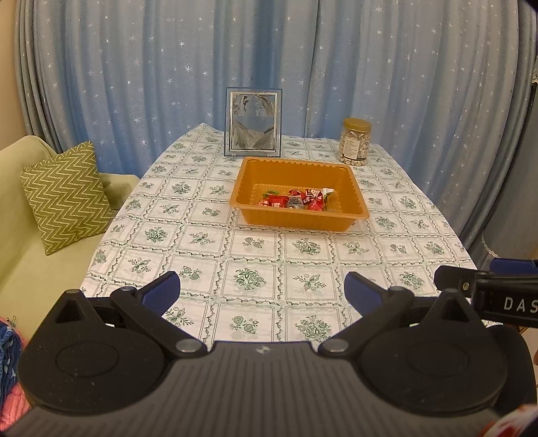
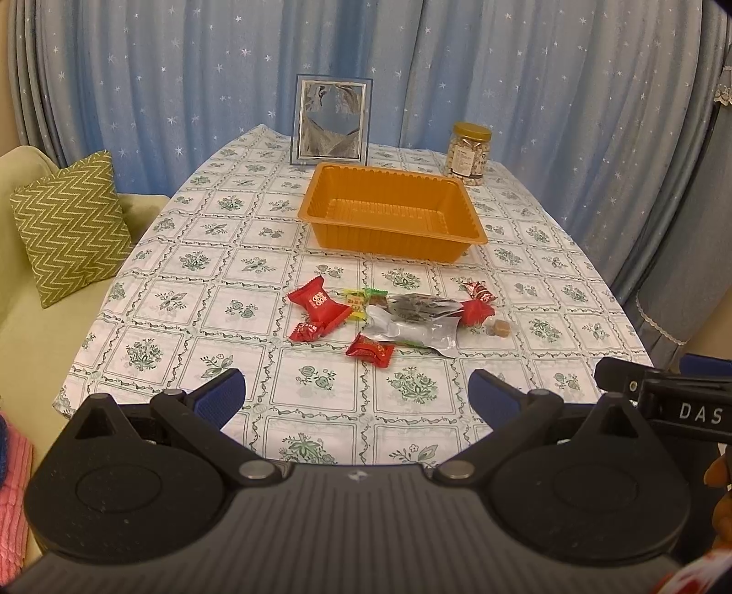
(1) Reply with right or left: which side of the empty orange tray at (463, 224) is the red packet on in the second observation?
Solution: Left
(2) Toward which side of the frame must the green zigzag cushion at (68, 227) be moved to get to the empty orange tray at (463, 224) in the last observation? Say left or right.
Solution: Right
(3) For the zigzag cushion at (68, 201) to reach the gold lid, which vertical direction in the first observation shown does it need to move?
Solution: Up
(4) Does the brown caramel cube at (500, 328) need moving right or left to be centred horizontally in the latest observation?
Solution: Left
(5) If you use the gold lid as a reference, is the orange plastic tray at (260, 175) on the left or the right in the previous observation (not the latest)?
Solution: Left
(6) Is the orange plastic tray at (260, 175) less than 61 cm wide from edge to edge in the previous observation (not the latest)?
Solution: Yes
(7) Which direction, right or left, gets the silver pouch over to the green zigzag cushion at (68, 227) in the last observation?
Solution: Left
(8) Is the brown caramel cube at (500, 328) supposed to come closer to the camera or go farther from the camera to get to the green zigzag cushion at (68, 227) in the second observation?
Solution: Farther
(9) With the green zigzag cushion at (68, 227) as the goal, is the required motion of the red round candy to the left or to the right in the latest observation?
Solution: Left
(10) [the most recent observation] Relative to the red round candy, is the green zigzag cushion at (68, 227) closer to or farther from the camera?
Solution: Farther
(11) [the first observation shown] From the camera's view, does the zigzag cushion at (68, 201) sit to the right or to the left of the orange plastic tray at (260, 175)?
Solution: Left
